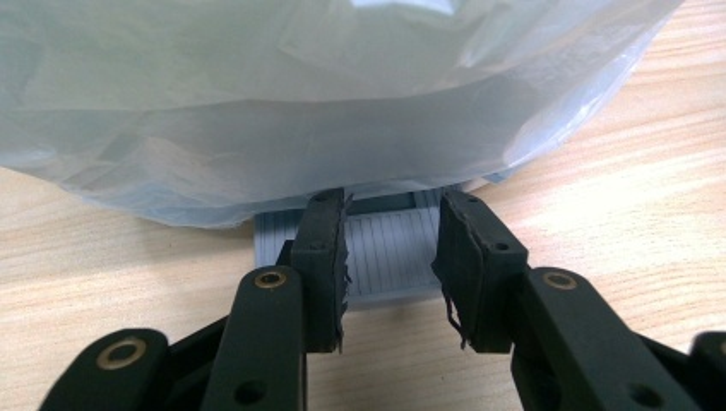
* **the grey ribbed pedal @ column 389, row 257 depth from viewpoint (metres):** 0.10
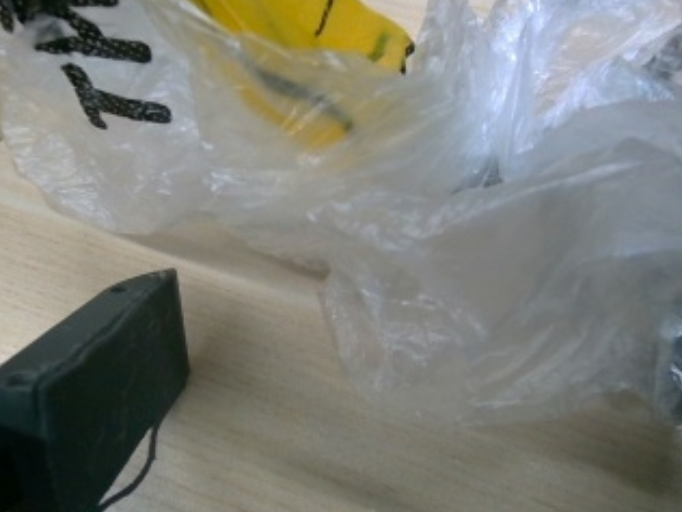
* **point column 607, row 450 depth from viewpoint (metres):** 0.09
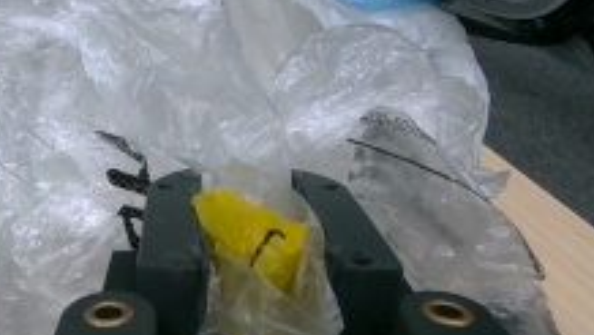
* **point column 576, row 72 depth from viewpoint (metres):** 1.73
